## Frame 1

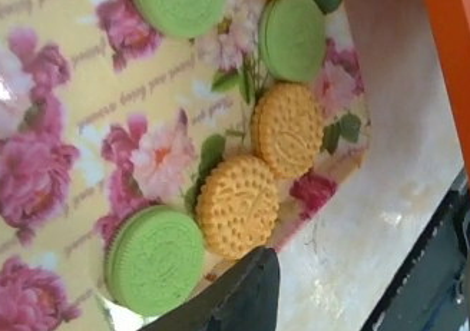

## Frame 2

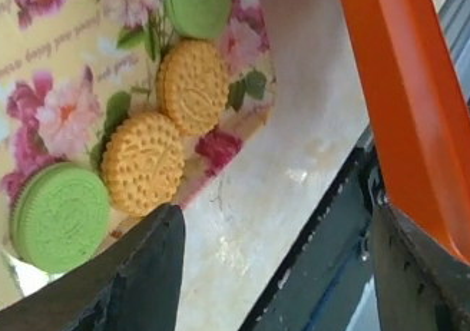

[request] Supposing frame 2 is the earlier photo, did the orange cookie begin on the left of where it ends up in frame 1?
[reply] yes
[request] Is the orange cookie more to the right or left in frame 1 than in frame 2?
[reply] right
